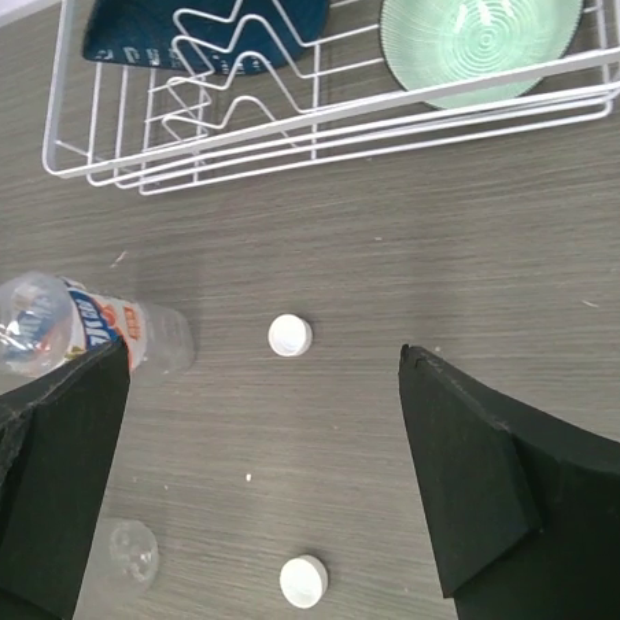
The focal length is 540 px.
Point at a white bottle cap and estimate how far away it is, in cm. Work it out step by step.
Pixel: (302, 575)
Endpoints: (280, 582), (327, 582)
Size in pixels = 327 - 280 = 47 px
Physical size ≈ 3.3 cm
Depth = focal length * physical size / size in pixels = 540 * 3.3 / 47 = 37.9 cm
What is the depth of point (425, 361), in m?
0.13
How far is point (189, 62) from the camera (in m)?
0.43
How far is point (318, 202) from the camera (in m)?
0.42
